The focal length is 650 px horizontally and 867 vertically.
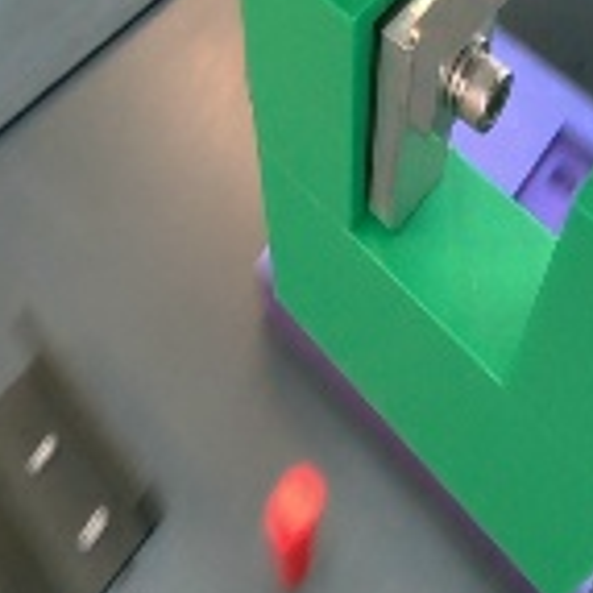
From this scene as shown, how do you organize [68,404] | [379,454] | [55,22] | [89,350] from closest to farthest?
1. [68,404]
2. [379,454]
3. [89,350]
4. [55,22]

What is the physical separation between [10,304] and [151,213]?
10.9 cm

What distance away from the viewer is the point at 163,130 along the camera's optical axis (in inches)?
20.23

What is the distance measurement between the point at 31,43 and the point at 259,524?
34.0 cm

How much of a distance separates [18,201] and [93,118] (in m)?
0.077

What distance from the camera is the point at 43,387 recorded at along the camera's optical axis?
0.424m

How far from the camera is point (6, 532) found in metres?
0.377

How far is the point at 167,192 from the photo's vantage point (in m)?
0.491

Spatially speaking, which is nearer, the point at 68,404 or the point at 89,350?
the point at 68,404

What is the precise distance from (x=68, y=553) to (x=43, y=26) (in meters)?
0.315

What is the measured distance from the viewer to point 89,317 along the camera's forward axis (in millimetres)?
451

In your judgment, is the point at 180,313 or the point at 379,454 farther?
the point at 180,313

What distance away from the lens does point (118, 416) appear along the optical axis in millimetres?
424

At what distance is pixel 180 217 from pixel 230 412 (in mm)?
124

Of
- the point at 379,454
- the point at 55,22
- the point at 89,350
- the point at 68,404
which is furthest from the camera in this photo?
the point at 55,22

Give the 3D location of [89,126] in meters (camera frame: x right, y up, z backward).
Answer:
(-0.165, 0.102, -0.515)

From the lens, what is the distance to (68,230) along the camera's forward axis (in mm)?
478

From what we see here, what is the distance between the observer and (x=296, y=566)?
0.342m

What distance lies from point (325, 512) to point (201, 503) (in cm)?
7.7

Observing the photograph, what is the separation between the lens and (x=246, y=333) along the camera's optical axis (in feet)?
1.463

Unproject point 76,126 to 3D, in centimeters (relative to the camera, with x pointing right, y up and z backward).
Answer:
(-17.5, 10.2, -51.5)

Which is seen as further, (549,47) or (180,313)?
(549,47)

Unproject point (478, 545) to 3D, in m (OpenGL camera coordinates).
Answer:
(0.110, -0.113, -0.393)
